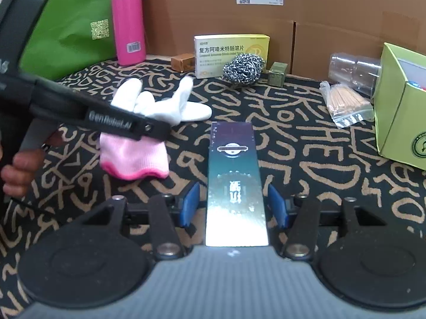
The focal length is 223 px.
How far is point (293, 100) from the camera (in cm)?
29.2
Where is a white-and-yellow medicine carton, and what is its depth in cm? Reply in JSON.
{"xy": [230, 54], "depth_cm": 33.0}
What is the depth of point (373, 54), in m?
0.288
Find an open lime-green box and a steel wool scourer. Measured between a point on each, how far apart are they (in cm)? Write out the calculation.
Open lime-green box: at (422, 129), depth ≈ 15.9 cm
Steel wool scourer: at (244, 68), depth ≈ 29.7 cm
Offset across the image ≈ 19.0 cm
Depth offset = 29.7 − 15.9 = 13.8 cm
Total distance = √(offset across the image² + depth offset²) = √(19.0² + 13.8²) = 23.5 cm
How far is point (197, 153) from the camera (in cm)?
21.2
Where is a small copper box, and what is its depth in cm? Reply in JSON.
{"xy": [182, 62], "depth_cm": 35.2}
